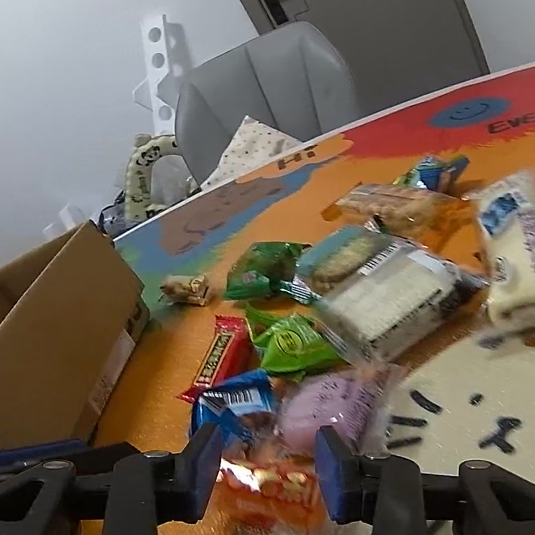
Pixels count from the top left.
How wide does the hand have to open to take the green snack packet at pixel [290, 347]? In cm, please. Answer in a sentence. The physical width of the green snack packet at pixel [290, 347] comes out to 4.4 centimetres.
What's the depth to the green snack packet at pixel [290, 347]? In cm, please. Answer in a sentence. The green snack packet at pixel [290, 347] lies at roughly 22.8 centimetres from the camera.
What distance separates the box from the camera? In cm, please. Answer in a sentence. Looking through the camera, the box is about 25.2 centimetres away.
